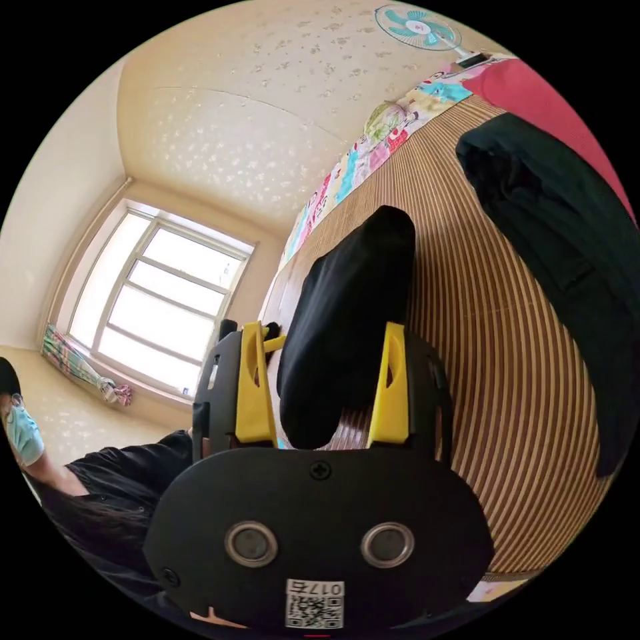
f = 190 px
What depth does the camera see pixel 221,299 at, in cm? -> 210.0 centimeters
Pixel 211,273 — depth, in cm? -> 208.3 centimeters
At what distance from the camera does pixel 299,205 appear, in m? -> 1.778 meters
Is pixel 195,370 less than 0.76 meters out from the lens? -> No
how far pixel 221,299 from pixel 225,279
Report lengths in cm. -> 27.3 centimeters
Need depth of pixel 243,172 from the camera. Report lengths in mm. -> 1422 millimeters
